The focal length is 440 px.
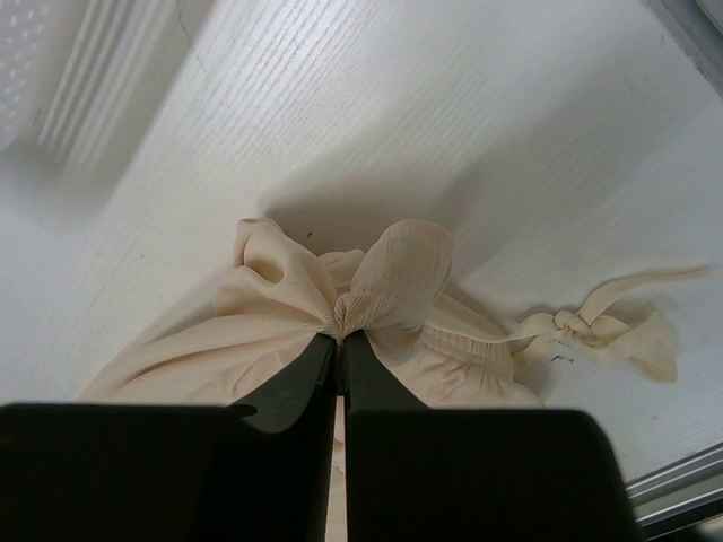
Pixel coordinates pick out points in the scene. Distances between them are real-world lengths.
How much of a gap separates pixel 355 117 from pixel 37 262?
0.254 meters

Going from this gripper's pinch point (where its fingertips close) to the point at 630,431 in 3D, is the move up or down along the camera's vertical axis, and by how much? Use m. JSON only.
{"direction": "down", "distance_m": 0.091}

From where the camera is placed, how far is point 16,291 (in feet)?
1.083

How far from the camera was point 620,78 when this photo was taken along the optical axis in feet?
0.664

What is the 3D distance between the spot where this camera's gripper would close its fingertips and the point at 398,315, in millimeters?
19

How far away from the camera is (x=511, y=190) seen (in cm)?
23.5

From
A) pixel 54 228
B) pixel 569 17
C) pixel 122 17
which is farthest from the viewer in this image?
pixel 54 228

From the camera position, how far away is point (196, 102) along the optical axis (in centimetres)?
23.9

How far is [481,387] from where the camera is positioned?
269 mm

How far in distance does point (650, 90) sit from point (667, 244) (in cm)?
8.3

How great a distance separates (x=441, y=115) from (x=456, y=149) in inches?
0.75

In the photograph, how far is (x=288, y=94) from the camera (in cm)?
23.0

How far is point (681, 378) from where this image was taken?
0.277 meters

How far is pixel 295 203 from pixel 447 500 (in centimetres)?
24.2

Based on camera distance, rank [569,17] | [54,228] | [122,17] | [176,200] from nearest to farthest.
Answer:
[569,17] < [122,17] < [176,200] < [54,228]

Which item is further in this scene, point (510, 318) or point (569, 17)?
point (510, 318)

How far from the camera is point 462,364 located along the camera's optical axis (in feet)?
0.874

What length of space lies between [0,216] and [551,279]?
0.362 m

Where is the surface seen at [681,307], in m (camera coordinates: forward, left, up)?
(0.253, -0.185, -0.017)

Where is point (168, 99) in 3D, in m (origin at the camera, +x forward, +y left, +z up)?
(0.241, 0.106, 0.098)

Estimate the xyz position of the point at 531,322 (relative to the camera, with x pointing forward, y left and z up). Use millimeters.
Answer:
(270, -104, -27)

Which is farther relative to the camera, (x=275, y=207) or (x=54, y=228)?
(x=54, y=228)

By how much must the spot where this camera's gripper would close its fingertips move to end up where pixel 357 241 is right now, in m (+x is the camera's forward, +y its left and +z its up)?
(0.115, -0.004, 0.038)

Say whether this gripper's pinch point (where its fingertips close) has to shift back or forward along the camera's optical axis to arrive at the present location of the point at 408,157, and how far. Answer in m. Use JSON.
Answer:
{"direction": "forward", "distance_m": 0.086}

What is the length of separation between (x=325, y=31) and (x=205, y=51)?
0.213ft

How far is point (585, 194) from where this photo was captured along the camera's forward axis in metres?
0.230
